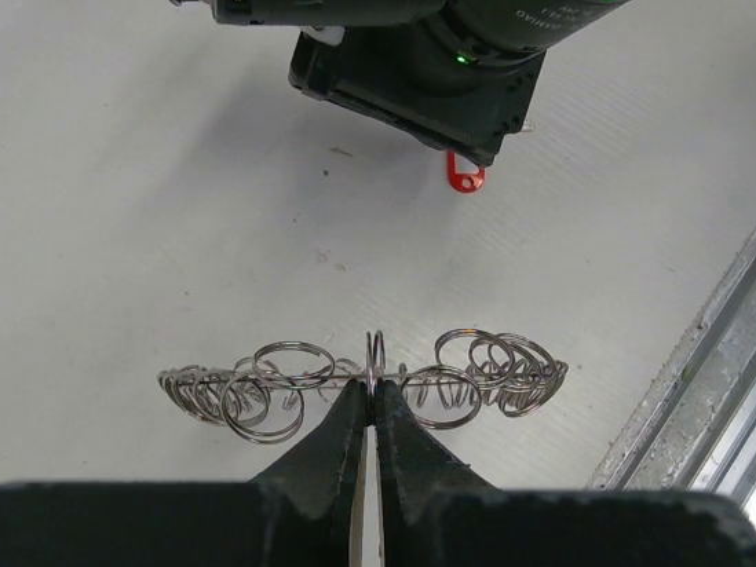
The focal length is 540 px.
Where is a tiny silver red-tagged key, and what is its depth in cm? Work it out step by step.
Location: (464, 174)
Opposite edges: (447, 167), (481, 185)
Apparent size = √((481 − 447)² + (185 − 167)²) = 38 px
Actual size ≈ 2.3 cm
Distance from the camera = focal length × actual size ÷ apparent size = 540 × 2.3 ÷ 38 = 32.7 cm
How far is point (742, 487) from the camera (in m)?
0.307
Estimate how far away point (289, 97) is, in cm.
33.8
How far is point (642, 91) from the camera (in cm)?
34.1
